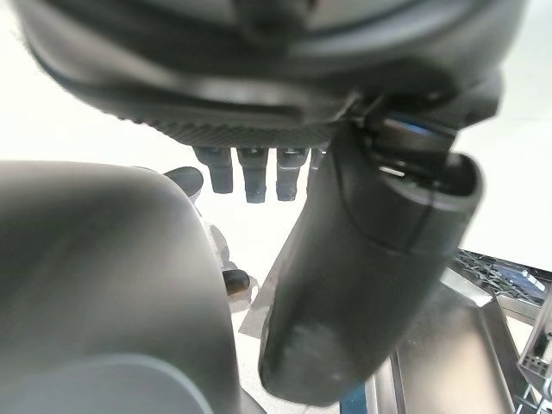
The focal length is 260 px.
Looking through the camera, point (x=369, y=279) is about 5.6 cm away.
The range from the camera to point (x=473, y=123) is 5.1 cm.
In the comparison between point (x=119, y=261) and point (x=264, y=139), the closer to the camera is point (x=264, y=139).
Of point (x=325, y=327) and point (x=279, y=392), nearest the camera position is point (x=325, y=327).
